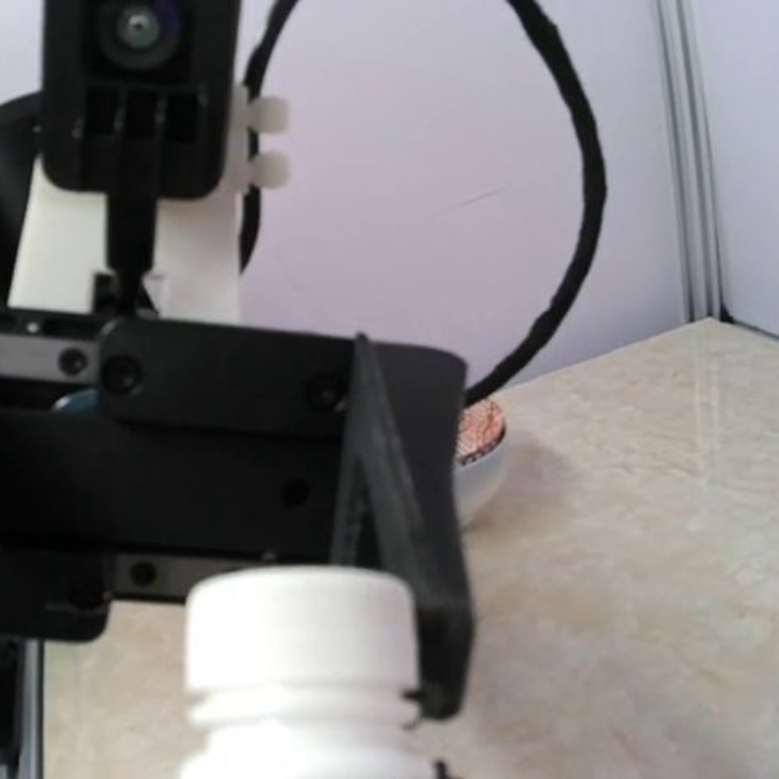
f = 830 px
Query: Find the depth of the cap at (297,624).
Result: around 79 millimeters
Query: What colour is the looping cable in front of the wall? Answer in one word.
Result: Black
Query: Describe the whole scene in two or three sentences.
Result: A black robotic gripper with a camera mounted on it reaches in from the left, with a cable looping up beside it. A white bottle with a ridged neck stands in the foreground, and a bowl with a patterned inside is partly hidden behind the gripper. The beige table has a marbled surface and meets pale walls at the back.
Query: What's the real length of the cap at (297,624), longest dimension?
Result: around 24 millimeters
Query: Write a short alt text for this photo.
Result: A robotic gripper beside a white bottle on a beige table, with a patterned bowl partly hidden behind it.
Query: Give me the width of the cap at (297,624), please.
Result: around 12 millimeters
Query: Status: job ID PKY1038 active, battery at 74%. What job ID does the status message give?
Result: The job ID is PKY1038.
